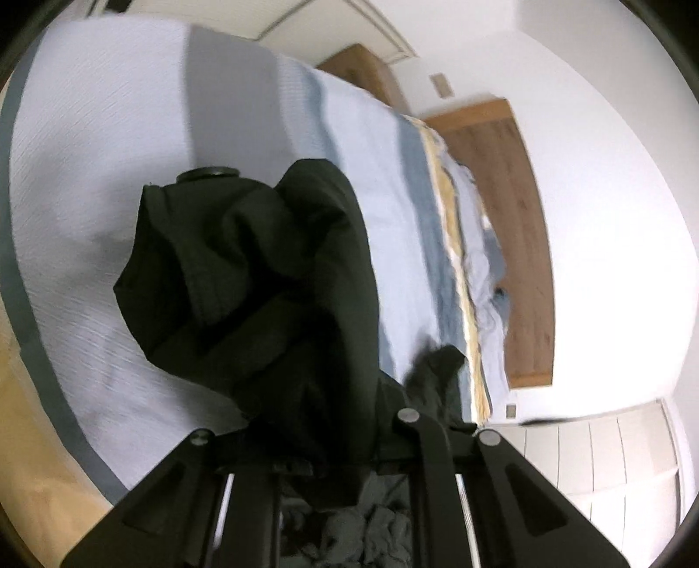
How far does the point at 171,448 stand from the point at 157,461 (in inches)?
0.80

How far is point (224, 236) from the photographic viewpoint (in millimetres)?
73

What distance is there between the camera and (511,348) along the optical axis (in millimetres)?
1549

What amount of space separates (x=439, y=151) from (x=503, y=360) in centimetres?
122.2

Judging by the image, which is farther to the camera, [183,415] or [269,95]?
[269,95]

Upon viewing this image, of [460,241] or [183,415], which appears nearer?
[183,415]

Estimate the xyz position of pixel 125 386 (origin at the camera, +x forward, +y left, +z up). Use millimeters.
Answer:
(146, 169, -70)

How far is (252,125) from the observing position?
0.874 feet

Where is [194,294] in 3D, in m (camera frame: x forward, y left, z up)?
(0.068, 0.043, 0.000)

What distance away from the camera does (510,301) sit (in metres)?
1.452

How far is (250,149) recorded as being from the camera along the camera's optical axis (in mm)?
267

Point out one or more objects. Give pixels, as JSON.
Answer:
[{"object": "coat", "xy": [261, 271]}]

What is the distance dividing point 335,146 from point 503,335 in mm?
1421

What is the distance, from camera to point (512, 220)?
4.197ft

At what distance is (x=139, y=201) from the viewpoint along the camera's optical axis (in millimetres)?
165

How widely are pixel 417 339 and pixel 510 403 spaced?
5.903ft

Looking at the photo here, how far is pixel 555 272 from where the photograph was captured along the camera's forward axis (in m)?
1.247

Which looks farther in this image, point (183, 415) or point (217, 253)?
point (183, 415)
